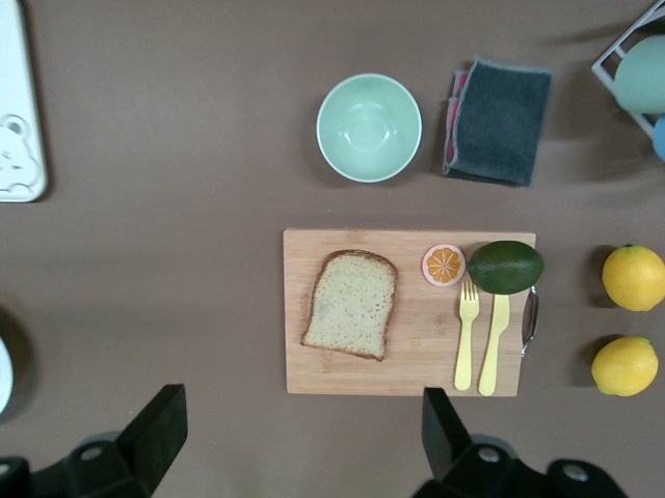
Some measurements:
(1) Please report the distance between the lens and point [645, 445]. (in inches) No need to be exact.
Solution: Around 23 in.
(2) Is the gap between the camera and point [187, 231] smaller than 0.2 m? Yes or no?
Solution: No.
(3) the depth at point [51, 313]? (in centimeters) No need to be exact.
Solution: Around 58 cm.
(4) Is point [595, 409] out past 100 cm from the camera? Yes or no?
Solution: No.
